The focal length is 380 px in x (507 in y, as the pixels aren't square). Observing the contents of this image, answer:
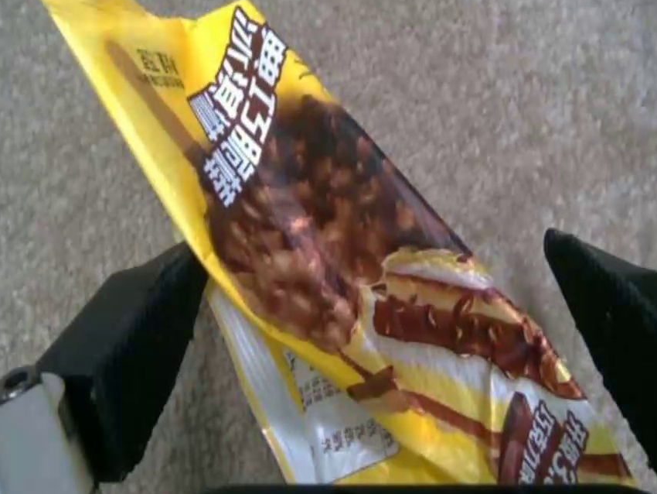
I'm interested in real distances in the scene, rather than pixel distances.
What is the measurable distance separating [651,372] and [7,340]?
0.192 meters

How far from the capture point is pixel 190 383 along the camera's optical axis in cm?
13.4

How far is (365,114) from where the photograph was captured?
0.492 feet

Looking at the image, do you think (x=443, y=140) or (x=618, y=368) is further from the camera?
(x=443, y=140)

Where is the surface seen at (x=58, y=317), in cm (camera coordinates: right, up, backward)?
(-9.6, -1.9, -13.9)

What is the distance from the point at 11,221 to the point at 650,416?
0.659ft

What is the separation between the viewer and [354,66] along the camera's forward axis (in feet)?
0.503

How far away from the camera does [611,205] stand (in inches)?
5.63

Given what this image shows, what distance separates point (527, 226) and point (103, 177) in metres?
0.163

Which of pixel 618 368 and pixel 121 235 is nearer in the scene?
pixel 618 368

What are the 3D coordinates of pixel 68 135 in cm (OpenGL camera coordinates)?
(-10.0, 3.2, -15.0)

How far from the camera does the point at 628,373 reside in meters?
0.085

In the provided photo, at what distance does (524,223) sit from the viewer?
0.467 ft

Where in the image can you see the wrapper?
[321,252]

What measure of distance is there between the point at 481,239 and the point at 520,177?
0.084ft

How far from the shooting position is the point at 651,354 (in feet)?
0.256

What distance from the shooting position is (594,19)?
0.155 m
